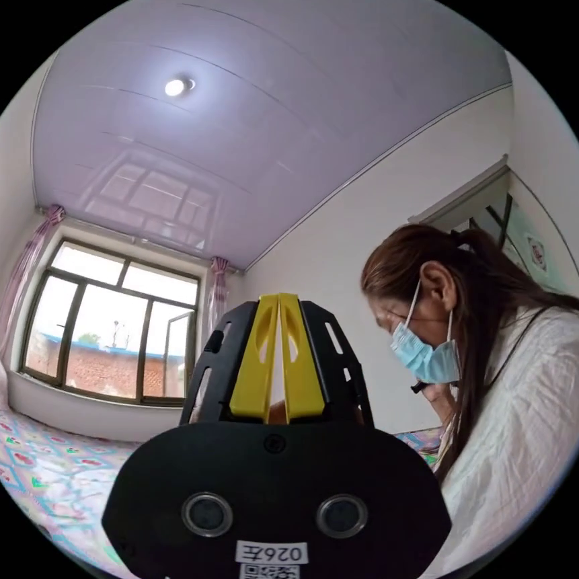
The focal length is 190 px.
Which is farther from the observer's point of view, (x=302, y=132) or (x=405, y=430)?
(x=302, y=132)

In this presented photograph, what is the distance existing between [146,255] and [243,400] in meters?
2.87

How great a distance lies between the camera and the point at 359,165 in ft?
5.23

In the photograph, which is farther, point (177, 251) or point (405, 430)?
point (177, 251)

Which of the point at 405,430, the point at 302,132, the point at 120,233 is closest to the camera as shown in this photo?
the point at 405,430

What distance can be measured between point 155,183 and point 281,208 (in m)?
1.37

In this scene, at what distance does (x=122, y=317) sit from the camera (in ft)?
5.54

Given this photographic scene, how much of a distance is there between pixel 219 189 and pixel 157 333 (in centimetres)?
179.6

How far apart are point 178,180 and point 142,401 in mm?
2293

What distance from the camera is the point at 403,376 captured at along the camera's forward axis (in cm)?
103.5

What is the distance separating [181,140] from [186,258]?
158.7 cm

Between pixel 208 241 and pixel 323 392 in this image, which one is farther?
pixel 208 241

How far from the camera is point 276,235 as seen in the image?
2.31 meters

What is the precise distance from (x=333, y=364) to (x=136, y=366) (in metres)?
2.41

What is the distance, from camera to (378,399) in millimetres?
1101

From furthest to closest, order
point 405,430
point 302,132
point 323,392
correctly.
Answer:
point 302,132
point 405,430
point 323,392

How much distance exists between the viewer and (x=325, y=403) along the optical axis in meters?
0.06

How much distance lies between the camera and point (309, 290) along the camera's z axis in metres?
1.84

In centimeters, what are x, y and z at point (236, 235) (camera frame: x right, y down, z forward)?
(-64.2, -66.9, 220.9)

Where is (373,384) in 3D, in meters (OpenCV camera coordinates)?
(0.602, 0.665, 1.164)

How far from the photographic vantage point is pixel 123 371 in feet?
4.73

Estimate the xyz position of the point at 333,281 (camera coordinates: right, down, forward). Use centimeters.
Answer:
(39.7, -7.3, 166.9)

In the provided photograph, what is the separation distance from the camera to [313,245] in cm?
195.3
